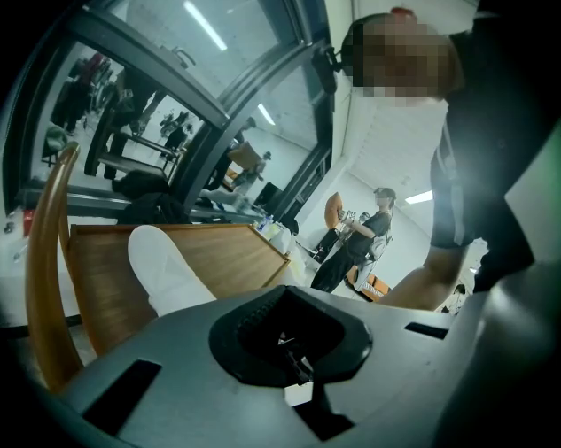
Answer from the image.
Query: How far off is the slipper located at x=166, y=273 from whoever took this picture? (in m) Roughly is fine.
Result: 0.18 m.
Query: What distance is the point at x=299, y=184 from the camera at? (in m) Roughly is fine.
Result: 2.24 m.
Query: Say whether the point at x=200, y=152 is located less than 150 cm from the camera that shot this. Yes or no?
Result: Yes.
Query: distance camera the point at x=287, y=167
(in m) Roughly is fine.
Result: 2.09 m.
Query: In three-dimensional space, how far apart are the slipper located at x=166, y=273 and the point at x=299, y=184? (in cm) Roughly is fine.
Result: 227 cm.
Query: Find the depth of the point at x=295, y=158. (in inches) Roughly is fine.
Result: 82 in.
